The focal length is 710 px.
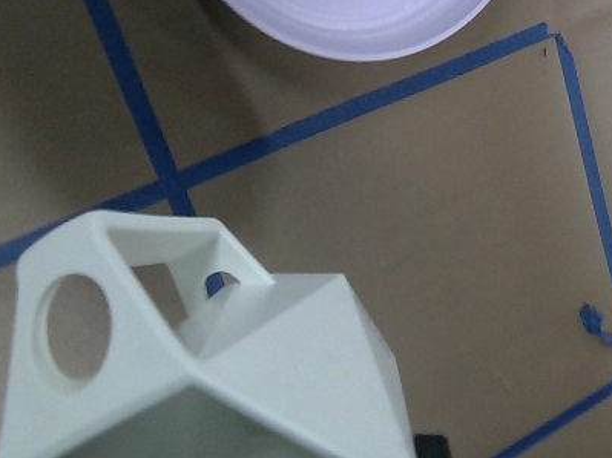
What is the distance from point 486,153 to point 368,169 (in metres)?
0.075

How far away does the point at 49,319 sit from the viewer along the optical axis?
333 millimetres

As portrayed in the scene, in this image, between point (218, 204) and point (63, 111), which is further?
point (218, 204)

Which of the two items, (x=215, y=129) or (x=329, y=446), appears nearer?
(x=329, y=446)

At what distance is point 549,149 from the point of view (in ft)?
1.359

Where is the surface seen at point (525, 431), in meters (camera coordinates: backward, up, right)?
(-0.446, -0.129, 0.140)

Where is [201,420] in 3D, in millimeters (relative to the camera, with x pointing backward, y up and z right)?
(-205, -54, -29)

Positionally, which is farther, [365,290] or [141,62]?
[365,290]

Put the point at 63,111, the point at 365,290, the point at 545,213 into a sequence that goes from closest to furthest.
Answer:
1. the point at 63,111
2. the point at 365,290
3. the point at 545,213

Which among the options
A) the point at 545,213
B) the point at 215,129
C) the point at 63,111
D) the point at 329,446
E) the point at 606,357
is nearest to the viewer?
the point at 329,446

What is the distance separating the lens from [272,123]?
0.353 metres

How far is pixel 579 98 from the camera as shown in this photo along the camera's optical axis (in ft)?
1.364

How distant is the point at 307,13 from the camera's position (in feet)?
1.123

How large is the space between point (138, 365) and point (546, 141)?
32.6 cm

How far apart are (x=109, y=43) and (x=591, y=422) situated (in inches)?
14.89

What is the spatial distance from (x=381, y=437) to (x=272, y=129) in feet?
0.738

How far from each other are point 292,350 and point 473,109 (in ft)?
0.860

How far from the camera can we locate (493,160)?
402 mm

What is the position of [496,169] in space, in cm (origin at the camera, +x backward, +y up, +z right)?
(-40.4, 3.5, 11.0)

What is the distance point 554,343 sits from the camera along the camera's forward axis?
44.2 cm

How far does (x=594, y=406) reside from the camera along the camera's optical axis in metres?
0.463

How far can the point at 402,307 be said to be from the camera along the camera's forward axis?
39.8cm

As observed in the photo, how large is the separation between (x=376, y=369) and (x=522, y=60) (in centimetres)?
28.0
